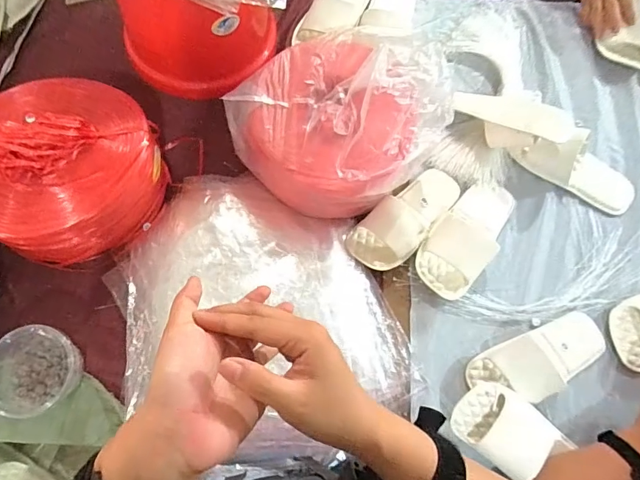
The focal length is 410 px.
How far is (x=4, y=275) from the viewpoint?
1.959ft

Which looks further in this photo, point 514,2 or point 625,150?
point 514,2

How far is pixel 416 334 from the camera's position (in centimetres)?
67.4

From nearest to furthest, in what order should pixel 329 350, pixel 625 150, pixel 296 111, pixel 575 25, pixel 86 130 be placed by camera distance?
pixel 329 350 → pixel 86 130 → pixel 296 111 → pixel 625 150 → pixel 575 25

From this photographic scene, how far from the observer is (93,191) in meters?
0.551

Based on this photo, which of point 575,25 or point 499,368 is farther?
point 575,25

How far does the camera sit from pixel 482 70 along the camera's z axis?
81.5cm

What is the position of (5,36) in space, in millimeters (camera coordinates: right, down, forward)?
(-592, -384, 716)

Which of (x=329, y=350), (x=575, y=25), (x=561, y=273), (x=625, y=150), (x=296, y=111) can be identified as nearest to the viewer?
(x=329, y=350)

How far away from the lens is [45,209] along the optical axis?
55.2cm

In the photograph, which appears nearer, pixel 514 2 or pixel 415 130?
pixel 415 130

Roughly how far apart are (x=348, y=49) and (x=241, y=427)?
1.921 feet

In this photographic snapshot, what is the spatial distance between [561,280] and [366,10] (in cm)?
62.3

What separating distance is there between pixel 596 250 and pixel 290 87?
22.47 inches

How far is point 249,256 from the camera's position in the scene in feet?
2.059

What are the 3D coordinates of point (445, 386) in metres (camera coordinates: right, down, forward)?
(0.188, 0.223, 0.647)

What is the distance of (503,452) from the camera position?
58.9 centimetres

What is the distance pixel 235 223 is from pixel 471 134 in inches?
17.51

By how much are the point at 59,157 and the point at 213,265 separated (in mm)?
261

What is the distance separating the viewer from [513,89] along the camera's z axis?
78.8 cm

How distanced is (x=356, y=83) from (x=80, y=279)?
0.519m

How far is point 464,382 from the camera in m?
0.644

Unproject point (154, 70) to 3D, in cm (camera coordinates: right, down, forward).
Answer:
(-29.1, -29.6, 69.1)
